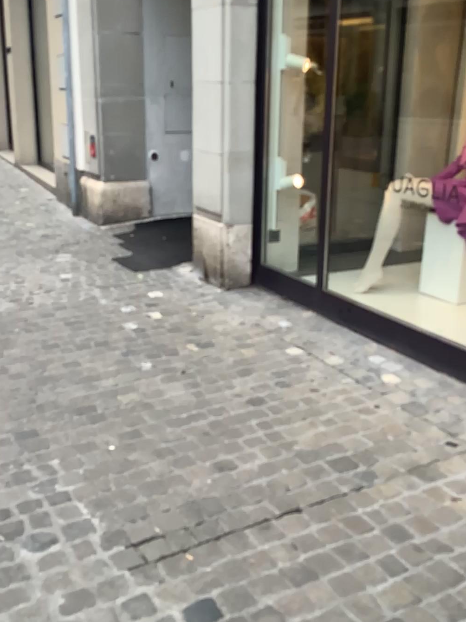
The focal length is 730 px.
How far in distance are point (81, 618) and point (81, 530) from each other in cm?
39

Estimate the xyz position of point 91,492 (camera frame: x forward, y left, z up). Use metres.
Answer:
(2.54, 0.48, -0.62)

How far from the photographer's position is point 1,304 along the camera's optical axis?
4.52 metres

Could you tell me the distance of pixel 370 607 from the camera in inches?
78.6

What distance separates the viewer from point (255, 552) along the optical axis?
7.29ft

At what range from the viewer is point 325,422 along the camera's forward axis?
3.02 metres

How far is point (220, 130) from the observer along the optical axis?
4550 millimetres

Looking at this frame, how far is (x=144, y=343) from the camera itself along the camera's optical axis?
391 centimetres

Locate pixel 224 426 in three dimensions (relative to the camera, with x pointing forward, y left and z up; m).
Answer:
(2.99, 0.04, -0.47)

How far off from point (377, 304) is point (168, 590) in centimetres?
241

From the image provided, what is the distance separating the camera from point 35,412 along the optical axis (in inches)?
124

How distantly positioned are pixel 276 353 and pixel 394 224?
126 centimetres

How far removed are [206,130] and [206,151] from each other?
13 centimetres

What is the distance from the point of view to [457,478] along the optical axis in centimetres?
259

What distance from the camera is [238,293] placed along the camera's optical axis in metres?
4.69

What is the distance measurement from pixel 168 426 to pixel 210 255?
2.02 metres

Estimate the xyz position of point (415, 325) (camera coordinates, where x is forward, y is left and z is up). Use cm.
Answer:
(371, -92, -7)

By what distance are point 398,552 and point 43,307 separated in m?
2.89
